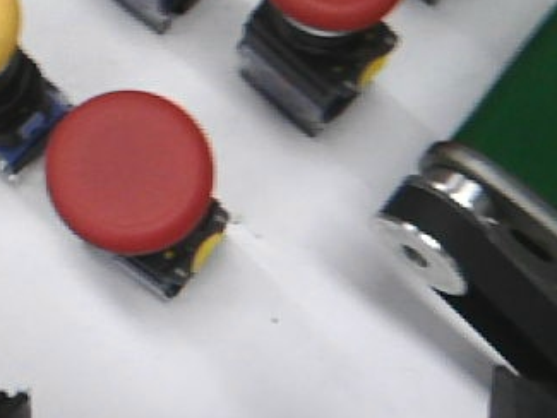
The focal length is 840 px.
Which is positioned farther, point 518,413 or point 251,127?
point 251,127

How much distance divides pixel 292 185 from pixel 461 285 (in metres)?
0.083

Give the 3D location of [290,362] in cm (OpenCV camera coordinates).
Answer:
(0.4, 4.6, 25.2)

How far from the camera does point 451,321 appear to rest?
0.850 ft

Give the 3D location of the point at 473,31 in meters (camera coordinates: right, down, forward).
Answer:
(0.065, -0.058, 0.284)

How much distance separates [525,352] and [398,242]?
46 mm

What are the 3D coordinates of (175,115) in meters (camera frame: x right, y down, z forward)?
(-0.024, -0.021, 0.193)

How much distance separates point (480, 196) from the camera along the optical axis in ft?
0.648

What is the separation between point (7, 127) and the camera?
23.1 centimetres

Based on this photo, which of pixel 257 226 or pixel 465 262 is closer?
pixel 465 262

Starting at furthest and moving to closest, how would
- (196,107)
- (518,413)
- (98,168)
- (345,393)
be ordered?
(196,107)
(345,393)
(98,168)
(518,413)

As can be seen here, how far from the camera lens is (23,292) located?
0.252 meters

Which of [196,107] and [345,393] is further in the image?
[196,107]

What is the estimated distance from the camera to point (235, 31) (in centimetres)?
28.0

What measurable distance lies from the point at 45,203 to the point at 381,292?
108 mm

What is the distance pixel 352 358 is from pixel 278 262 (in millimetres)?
37

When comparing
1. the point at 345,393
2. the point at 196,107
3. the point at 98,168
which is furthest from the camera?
the point at 196,107

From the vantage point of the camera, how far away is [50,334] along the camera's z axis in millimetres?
249

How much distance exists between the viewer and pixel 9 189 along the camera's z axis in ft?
0.855

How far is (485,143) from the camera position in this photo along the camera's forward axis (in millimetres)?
201

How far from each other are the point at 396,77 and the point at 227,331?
100mm

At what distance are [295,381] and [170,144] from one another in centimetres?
9.4

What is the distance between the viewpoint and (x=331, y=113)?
257mm
